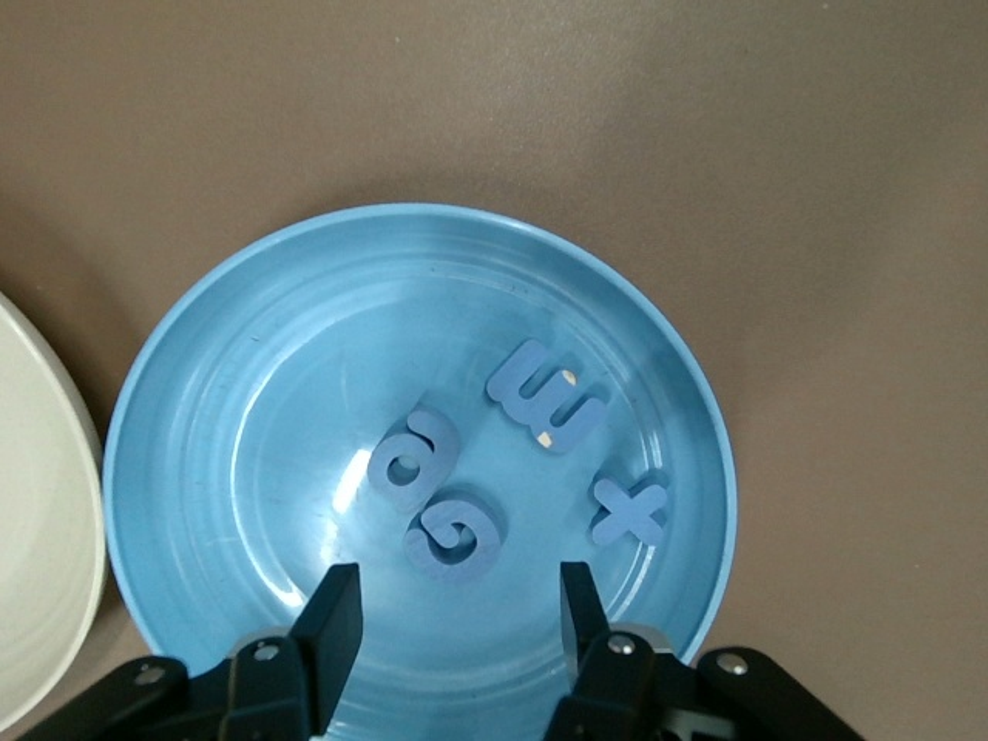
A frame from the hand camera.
**Question:** What translation of the gripper, in its own frame, lands the fingertips on the blue plate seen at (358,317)?
**Answer:** Head 3.4cm to the left, 7.4cm up and 4.2cm forward.

